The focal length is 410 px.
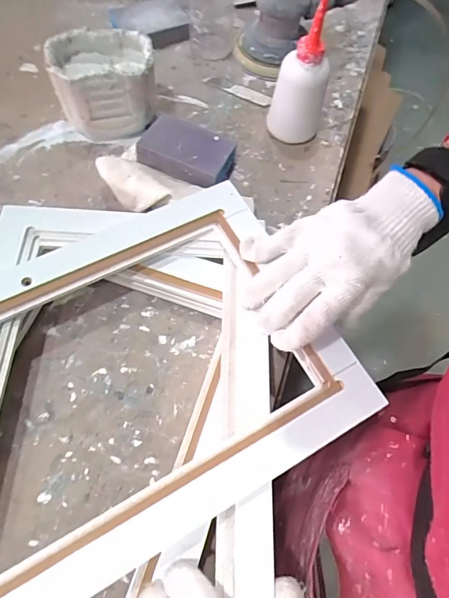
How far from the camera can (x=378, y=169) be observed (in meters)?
1.09

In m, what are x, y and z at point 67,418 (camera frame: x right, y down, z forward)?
(-0.140, 0.107, 0.366)

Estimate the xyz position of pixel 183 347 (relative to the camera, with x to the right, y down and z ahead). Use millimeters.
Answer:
(-40, 47, 400)

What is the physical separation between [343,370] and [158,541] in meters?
0.19

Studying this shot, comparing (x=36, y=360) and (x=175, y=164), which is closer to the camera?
(x=36, y=360)

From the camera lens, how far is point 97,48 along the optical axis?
0.48 meters

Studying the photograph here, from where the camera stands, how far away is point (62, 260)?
1.232 ft

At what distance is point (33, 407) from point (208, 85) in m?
0.47

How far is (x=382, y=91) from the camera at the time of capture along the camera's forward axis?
121.1 cm

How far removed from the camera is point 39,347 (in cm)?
39.3

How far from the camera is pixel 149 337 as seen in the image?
0.40 metres

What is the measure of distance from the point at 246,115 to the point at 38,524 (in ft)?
1.67

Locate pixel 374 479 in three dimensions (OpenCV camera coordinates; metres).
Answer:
(0.113, 0.136, 0.308)

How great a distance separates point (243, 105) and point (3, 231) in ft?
1.14

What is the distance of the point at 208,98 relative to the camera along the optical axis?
0.55m

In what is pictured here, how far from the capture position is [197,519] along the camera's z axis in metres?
0.28

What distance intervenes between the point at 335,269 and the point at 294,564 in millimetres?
257

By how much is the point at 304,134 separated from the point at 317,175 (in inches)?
2.63

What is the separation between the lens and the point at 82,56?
48.5cm

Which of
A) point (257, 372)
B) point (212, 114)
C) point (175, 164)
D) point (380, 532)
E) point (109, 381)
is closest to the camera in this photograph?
point (380, 532)

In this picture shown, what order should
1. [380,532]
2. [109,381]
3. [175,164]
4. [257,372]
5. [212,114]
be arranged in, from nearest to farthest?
[380,532], [257,372], [109,381], [175,164], [212,114]

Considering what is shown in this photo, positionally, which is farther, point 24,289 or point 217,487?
point 24,289

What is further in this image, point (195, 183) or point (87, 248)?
point (195, 183)
